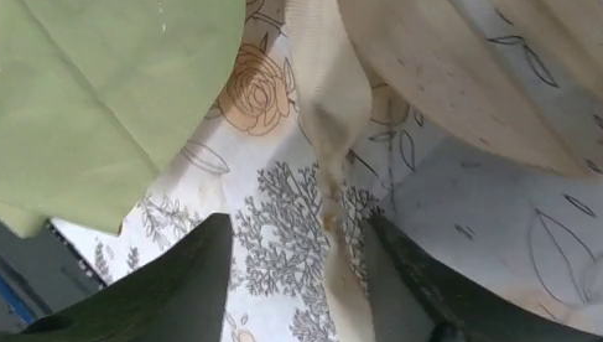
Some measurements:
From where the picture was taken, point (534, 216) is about 13.0 cm away.
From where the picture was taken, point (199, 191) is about 18.2 cm away.
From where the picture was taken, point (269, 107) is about 15.9 cm away.
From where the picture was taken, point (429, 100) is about 13.0 cm away.
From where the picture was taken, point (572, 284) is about 13.0 cm away.
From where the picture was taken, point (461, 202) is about 13.8 cm away.
